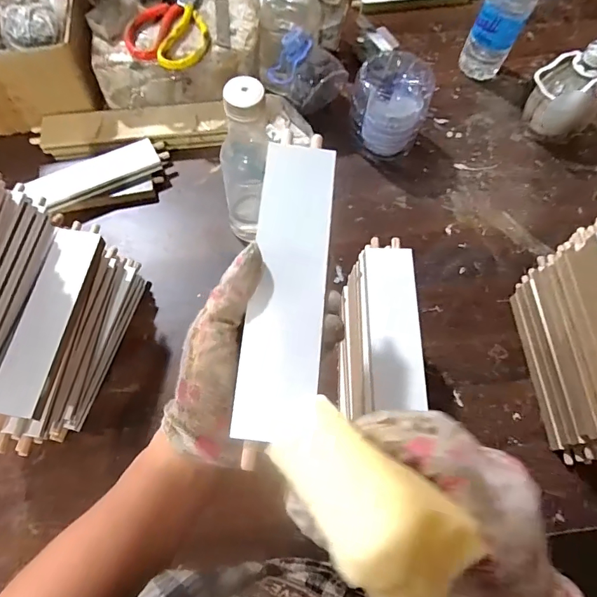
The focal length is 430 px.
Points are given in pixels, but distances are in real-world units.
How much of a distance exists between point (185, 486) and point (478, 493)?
16.2 centimetres

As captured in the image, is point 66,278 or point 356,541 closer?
point 356,541

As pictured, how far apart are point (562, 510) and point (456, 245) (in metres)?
0.340

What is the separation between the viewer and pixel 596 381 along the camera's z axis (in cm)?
43.2

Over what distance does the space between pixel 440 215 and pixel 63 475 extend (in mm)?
581

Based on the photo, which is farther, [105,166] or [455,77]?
[455,77]

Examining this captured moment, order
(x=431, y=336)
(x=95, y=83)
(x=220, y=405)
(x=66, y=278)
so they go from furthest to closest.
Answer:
(x=95, y=83), (x=431, y=336), (x=66, y=278), (x=220, y=405)

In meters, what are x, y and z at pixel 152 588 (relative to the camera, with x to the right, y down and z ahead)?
(-0.083, 0.165, 0.225)

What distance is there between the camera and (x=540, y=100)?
65.1cm

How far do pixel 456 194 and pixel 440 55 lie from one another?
273 mm

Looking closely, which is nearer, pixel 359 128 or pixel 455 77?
pixel 359 128

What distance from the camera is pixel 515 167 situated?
656mm

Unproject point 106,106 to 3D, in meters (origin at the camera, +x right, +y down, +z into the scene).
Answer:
(-0.280, -0.277, 0.634)

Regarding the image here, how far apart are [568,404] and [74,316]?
1.713 feet

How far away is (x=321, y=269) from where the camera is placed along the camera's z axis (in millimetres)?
267

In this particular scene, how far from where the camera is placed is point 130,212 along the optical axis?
602mm

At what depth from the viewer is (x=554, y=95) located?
0.643 metres

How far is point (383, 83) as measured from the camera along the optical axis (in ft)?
1.964

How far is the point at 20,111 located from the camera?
61.3 cm

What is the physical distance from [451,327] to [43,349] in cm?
46.3

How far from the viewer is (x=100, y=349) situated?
46.9cm

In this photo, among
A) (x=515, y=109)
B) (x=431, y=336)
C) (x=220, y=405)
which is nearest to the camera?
(x=220, y=405)

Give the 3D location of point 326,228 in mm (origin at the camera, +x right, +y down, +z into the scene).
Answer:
(17, -43, 277)
